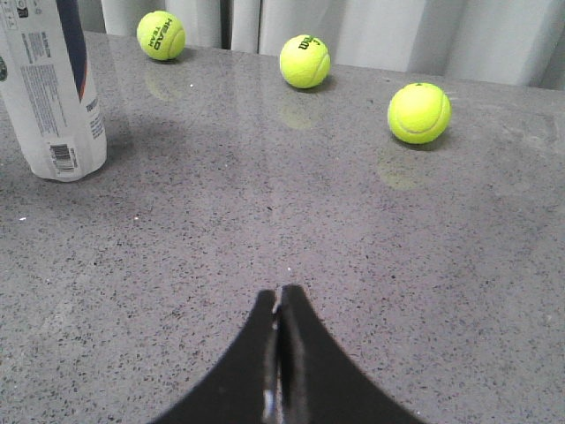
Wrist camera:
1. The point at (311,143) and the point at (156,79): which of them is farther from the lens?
The point at (156,79)
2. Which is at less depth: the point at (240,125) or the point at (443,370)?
The point at (443,370)
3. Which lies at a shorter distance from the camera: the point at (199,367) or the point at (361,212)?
The point at (199,367)
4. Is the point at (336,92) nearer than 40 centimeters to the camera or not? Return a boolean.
False
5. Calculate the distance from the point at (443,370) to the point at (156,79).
50.1 centimeters
